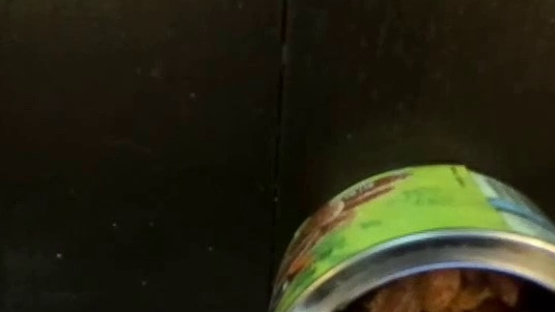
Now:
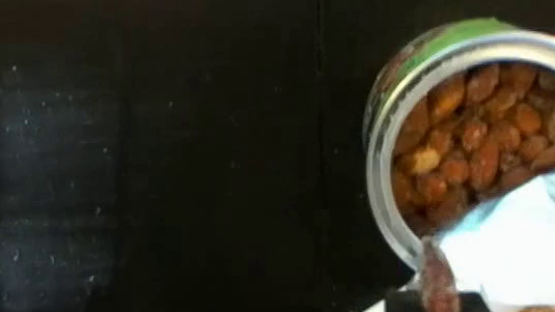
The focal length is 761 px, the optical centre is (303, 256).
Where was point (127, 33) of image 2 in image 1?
[0, 154]
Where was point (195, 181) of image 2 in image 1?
out of view
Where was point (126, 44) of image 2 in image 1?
out of view
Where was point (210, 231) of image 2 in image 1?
out of view
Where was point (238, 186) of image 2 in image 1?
out of view
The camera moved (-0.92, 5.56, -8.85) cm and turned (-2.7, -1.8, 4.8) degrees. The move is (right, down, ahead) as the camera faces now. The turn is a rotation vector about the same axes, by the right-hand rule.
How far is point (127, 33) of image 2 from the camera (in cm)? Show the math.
Match in image 1: (0, 154)
Lens distortion: small
With the camera's turn undone = (0, 154) rotated by (2.7, 1.8, -4.8) degrees = (17, 143)
Parallax in x = 17 − 127 = -110 px
Pixels from centre = 17 − 303 = -286 px
Depth = (focal length × move right − pixels from centre × move ahead) ÷ parallax = (761 × (-0.92) − (-286) × (-8.85)) ÷ (-110) = (-700.12 − 2531.1) ÷ (-110) = -3231.22 ÷ (-110) = 29.4 cm
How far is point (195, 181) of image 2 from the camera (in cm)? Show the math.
Match in image 1: out of view, so can't triangulate
Depth ≈ 31.4 cm
